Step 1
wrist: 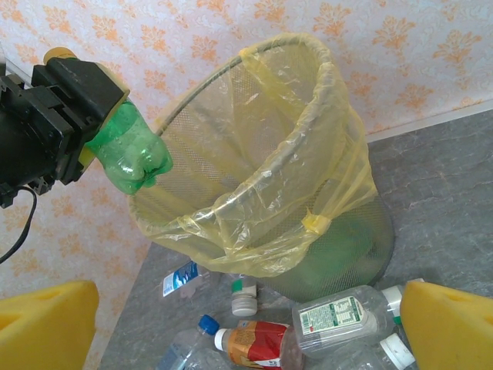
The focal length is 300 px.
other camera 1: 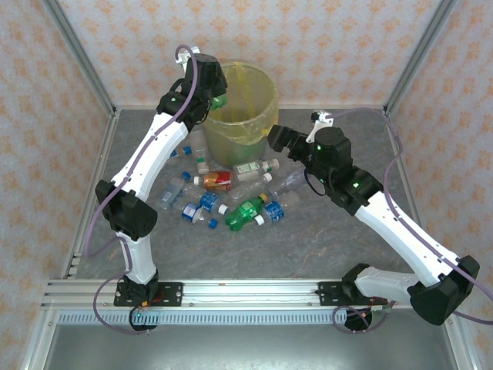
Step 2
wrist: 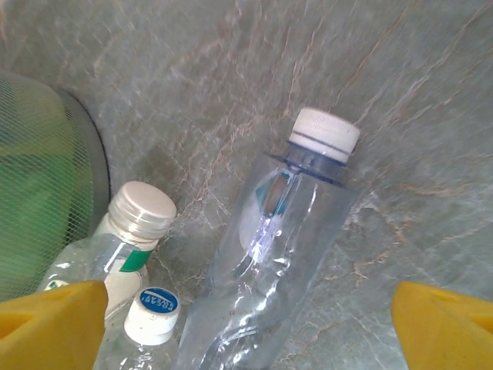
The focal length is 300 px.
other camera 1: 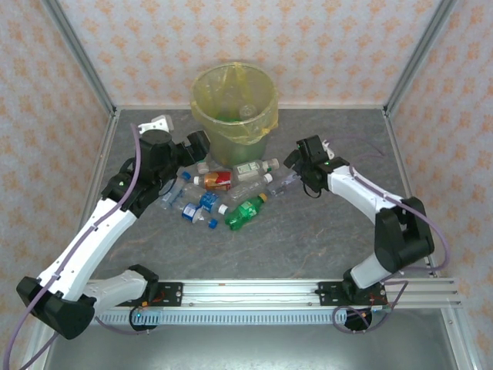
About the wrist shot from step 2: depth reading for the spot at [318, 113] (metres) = 0.139
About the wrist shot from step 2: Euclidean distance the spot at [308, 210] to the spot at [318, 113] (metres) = 0.045
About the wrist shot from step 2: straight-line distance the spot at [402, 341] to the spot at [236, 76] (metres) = 0.175
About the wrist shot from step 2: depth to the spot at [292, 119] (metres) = 0.188
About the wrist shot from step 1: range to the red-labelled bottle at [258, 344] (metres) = 0.388
